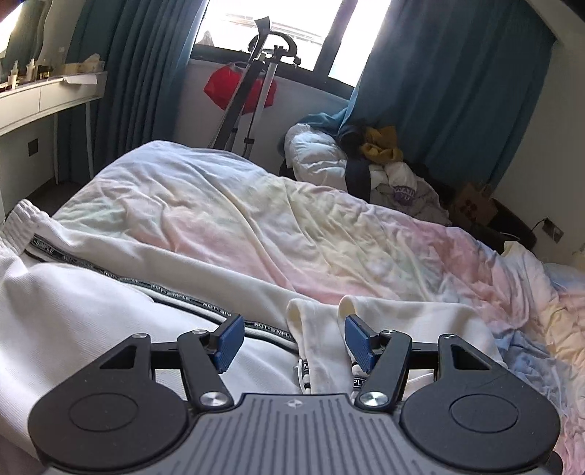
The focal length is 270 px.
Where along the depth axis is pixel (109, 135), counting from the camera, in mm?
1312 mm

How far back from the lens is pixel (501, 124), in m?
1.390 m

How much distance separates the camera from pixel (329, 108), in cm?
144.8 cm

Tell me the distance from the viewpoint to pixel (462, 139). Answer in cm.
148.5 cm

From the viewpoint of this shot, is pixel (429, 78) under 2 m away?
Yes

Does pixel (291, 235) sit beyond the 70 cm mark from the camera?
No

